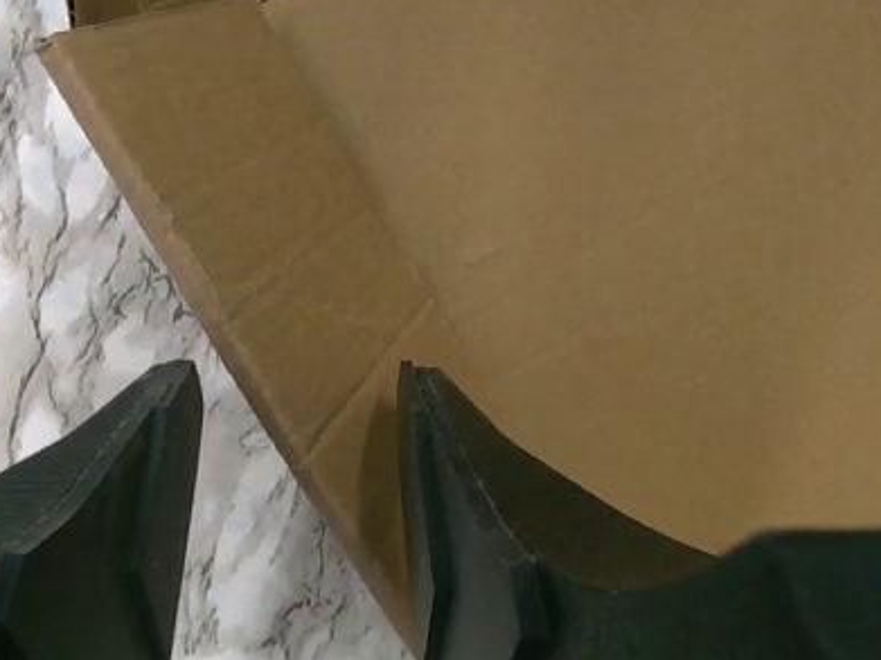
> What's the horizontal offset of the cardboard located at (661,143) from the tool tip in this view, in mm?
Right by 78 mm
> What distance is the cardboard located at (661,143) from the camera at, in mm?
194 mm
